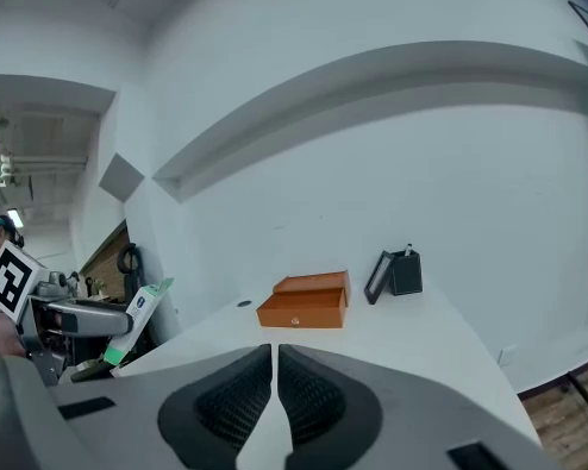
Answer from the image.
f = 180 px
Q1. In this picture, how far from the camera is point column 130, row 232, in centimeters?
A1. 97.0

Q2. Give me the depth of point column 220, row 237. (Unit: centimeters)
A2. 90.5

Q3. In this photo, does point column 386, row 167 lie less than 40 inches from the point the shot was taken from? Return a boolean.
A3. true

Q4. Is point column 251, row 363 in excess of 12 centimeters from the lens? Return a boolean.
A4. false

